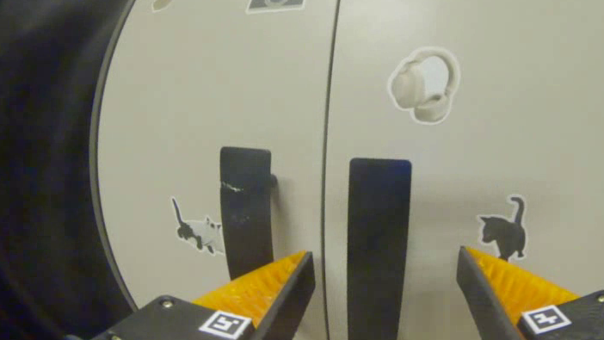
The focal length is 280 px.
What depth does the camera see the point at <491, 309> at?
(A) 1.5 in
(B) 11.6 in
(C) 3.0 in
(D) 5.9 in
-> C
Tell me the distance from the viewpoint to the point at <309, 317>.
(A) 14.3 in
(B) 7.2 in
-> B
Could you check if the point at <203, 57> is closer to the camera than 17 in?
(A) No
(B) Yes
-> B
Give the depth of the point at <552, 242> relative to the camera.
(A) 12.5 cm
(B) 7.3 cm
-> A
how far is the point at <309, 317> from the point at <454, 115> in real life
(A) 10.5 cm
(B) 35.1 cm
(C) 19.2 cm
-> C
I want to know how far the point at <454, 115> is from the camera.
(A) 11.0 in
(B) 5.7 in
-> B
